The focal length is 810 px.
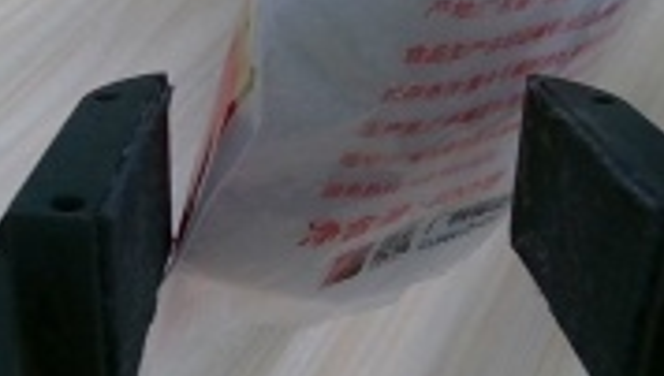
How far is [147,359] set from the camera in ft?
0.746

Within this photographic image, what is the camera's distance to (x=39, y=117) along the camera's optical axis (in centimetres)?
26.6

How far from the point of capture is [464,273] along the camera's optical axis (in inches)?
10.31

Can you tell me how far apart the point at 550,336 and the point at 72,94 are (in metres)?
0.175

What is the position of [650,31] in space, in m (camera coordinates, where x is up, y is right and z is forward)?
(0.067, 0.136, 0.348)

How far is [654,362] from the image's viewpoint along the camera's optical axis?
78mm

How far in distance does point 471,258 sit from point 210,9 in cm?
13.7

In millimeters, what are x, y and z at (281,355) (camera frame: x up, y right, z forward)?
(-48, -15, 235)

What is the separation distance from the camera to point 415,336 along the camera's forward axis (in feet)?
0.808

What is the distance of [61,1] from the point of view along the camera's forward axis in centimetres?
29.8

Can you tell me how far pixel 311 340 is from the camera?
239 millimetres

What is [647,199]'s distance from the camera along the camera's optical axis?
7.6cm

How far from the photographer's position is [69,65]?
0.924ft

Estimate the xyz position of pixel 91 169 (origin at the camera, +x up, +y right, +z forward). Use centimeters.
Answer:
(0.2, -2.5, 8.5)

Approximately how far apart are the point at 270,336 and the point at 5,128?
0.112 m
